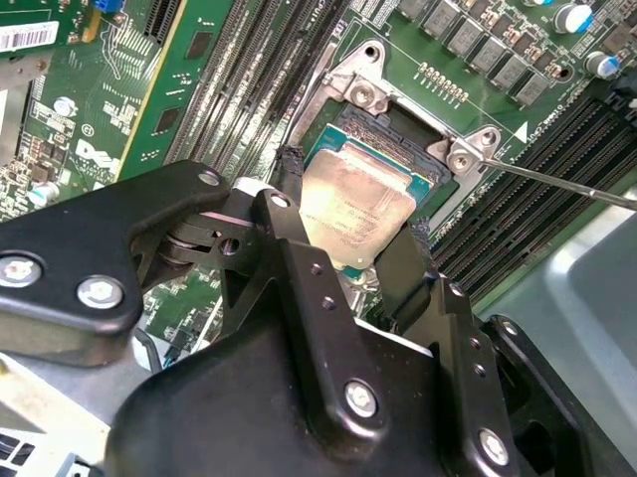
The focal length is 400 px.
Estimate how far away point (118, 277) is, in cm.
6.5
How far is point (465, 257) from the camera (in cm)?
18.2
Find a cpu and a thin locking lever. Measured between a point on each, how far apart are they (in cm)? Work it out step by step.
Cpu: at (357, 213), depth ≈ 14.7 cm
Thin locking lever: at (568, 186), depth ≈ 11.5 cm
Gap across the image ≈ 5.9 cm
Depth gap = 14.7 - 11.5 = 3.2 cm
Straight-line distance = √(gap across the image² + depth gap²) = √(5.9² + 3.2²) = 6.7 cm
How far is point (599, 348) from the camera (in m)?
0.142
